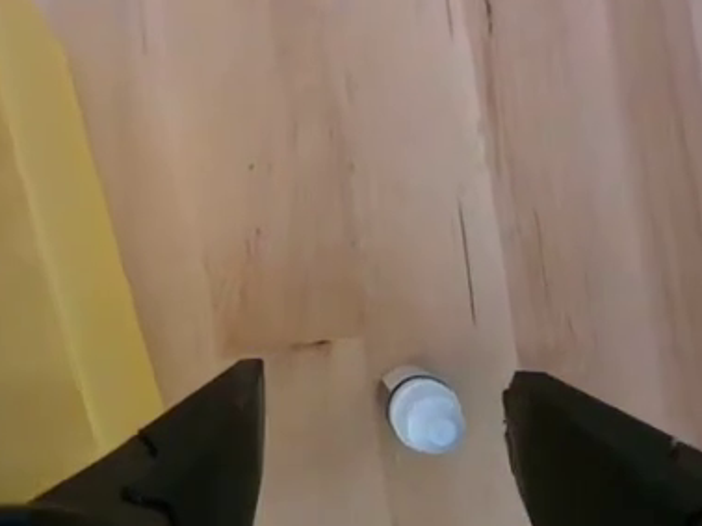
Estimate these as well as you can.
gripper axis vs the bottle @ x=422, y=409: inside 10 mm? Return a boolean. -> False
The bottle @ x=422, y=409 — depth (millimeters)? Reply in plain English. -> The depth is 144 mm.
